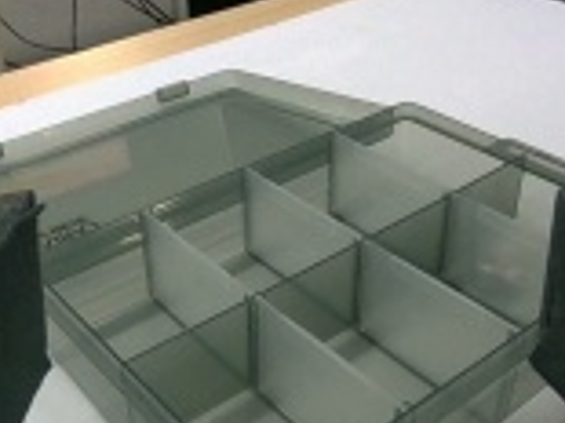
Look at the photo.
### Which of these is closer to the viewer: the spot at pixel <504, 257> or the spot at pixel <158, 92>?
The spot at pixel <504, 257>.

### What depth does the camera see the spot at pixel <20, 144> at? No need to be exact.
41cm.

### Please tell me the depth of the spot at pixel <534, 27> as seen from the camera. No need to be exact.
57cm.

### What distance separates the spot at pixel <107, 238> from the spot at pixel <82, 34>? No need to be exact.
210cm.

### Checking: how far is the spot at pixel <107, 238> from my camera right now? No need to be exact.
28cm.

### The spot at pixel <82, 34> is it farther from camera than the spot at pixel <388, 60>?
Yep.

